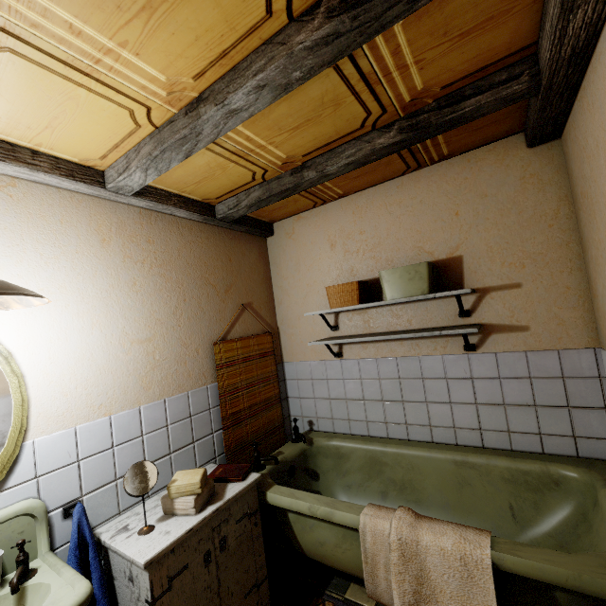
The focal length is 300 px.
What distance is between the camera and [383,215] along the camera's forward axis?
8.39ft

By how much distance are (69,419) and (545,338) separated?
9.49 ft

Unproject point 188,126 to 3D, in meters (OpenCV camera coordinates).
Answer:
(-0.53, -0.81, 1.40)

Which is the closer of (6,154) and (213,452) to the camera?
(6,154)

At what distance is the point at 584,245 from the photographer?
5.96ft

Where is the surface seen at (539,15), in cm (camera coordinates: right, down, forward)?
(92, -112, 118)

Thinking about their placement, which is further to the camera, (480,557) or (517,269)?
(517,269)

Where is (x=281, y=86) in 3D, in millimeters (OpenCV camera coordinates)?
(-86, -872, 1222)

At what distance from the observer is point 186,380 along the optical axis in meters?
2.22

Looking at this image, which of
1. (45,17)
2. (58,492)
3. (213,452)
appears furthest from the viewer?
(213,452)

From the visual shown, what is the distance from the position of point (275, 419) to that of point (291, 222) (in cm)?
196

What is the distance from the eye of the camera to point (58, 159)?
165cm

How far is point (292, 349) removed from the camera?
311cm

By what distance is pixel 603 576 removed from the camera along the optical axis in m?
1.12

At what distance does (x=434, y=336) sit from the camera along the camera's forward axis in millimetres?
2365

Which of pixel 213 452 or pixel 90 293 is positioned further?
pixel 213 452

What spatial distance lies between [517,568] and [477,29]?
7.17 ft

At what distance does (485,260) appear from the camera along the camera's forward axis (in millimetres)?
2168

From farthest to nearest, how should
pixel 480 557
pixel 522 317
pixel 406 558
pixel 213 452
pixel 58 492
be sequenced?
pixel 213 452 > pixel 522 317 > pixel 58 492 > pixel 406 558 > pixel 480 557

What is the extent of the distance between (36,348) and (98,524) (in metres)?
1.01

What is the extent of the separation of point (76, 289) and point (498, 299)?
8.84 feet

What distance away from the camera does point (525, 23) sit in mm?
1210

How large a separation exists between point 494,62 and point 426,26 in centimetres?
47
